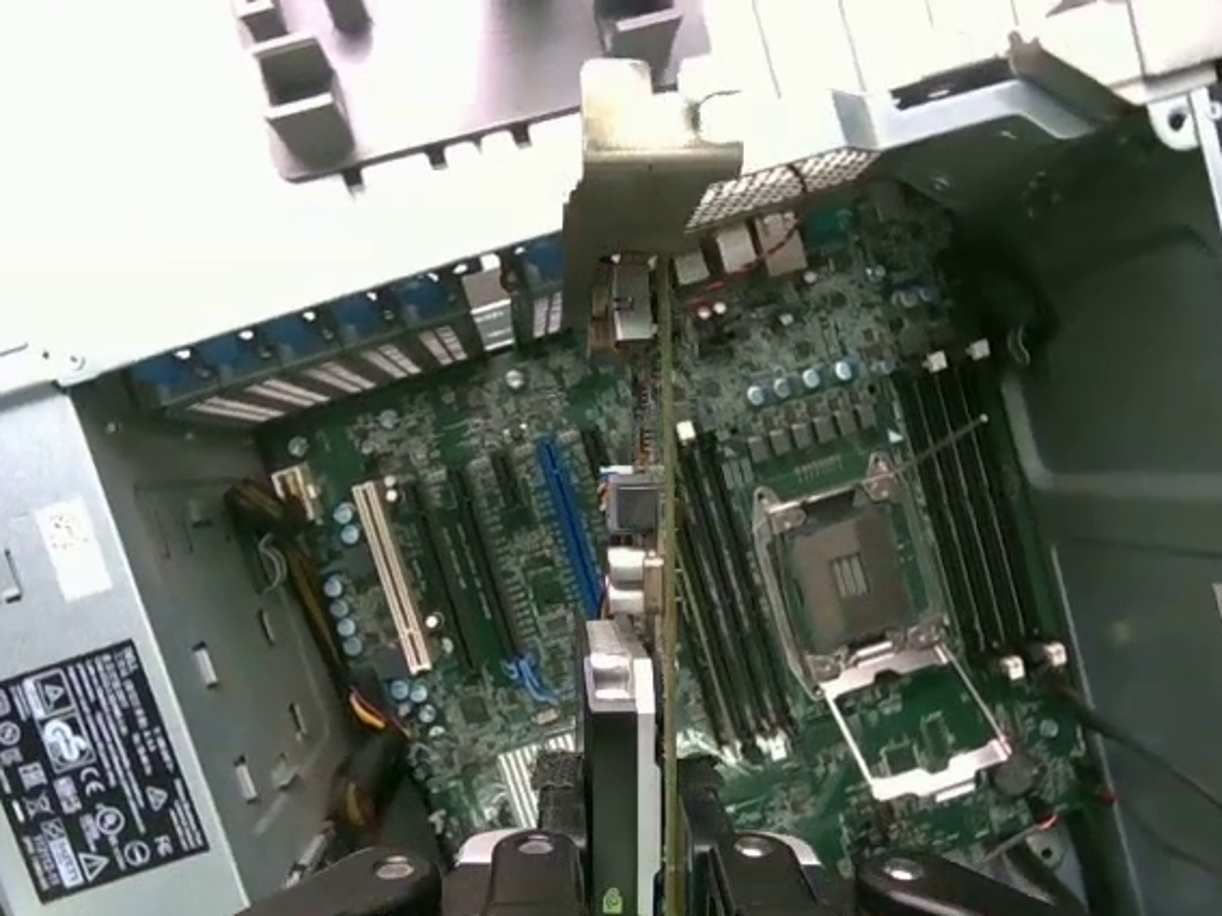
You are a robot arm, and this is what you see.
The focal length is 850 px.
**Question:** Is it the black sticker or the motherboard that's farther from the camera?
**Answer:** the motherboard

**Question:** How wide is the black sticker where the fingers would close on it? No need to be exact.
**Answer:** 0.05 meters

